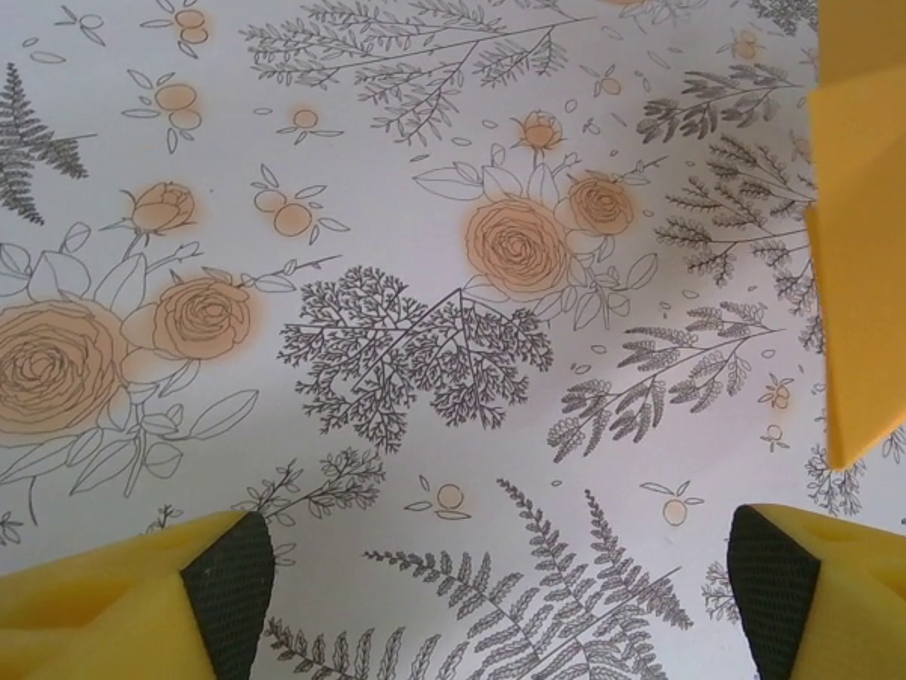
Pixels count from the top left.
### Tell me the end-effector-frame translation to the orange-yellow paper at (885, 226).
8.6 centimetres to the right, 3.4 centimetres up, 5.5 centimetres forward.

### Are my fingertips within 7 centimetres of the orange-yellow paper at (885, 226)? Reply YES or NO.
NO.

